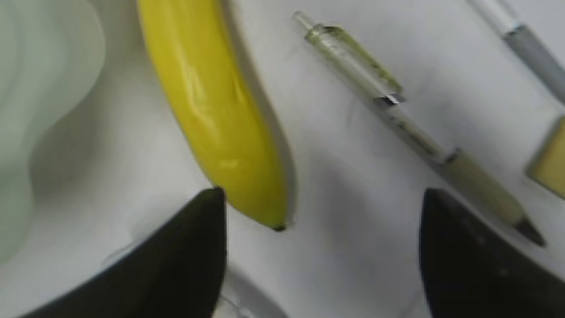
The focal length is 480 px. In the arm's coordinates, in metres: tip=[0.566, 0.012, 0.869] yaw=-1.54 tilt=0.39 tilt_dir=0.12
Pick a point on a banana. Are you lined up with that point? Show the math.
Banana: at (191, 50)
Going straight down, the gripper lands at: (324, 169)
Error right in the picture ≈ -0.053 m
Error up in the picture ≈ 0.051 m
Picture right, in the arm's axes = (cos(yaw), sin(yaw)) = (cos(-1.54), sin(-1.54)) = (0.031, -1.000)
Picture up, in the arm's axes = (-sin(yaw), cos(yaw)) = (1.000, 0.031)
Move = error right · picture right + error up · picture up = -0.053 · (0.031, -1.000) + 0.051 · (1.000, 0.031) = (0.049, 0.055) m
New position = tip + move = (0.566, 0.012) + (0.049, 0.055) = (0.615, 0.067) m
Distance to move = √(0.049² + 0.055²) = 0.074 m
Lined up (within 0.02 m)? 0.074 ≥ 0.02, so no
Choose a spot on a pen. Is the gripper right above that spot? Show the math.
Pen: at (360, 69)
Going straight down, the gripper lands at: (324, 169)
Error right in the picture ≈ 0.016 m
Error up in the picture ≈ 0.046 m
Picture right, in the arm's axes = (cos(yaw), sin(yaw)) = (cos(-1.54), sin(-1.54)) = (0.031, -1.000)
Picture up, in the arm's axes = (-sin(yaw), cos(yaw)) = (1.000, 0.031)
Move = error right · picture right + error up · picture up = 0.016 · (0.031, -1.000) + 0.046 · (1.000, 0.031) = (0.046, -0.015) m
New position = tip + move = (0.566, 0.012) + (0.046, -0.015) = (0.612, -0.003) m
Distance to move = √(0.046² + (-0.015)²) = 0.048 m
Lined up (within 0.02 m)? 0.048 ≥ 0.02, so no
